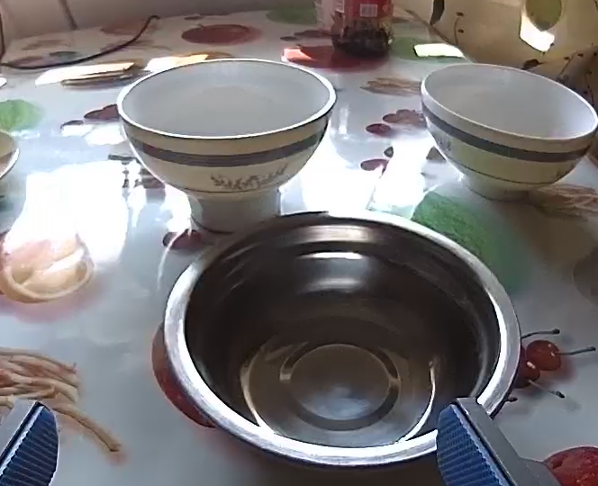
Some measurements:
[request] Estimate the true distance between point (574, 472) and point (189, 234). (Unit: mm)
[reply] 224
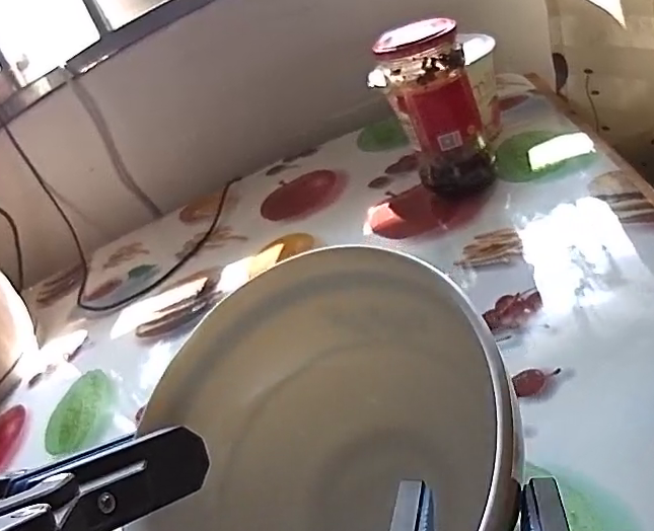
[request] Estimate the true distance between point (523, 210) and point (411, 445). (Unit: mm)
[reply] 331
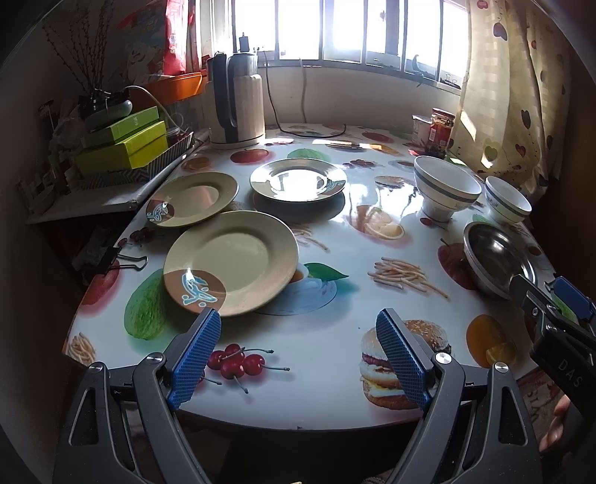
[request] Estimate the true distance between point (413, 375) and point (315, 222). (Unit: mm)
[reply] 237
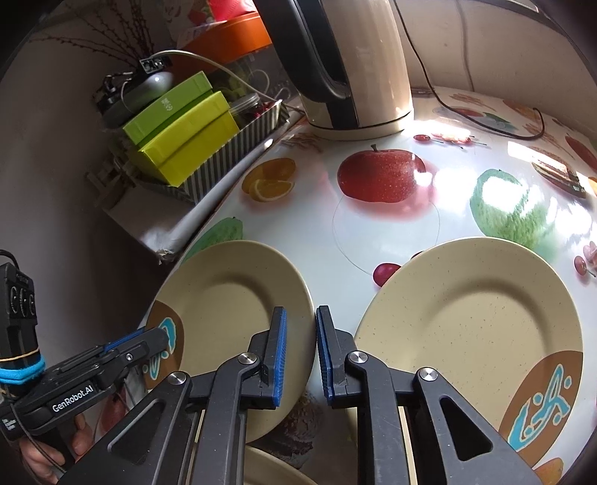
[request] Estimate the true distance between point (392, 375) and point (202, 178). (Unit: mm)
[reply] 292
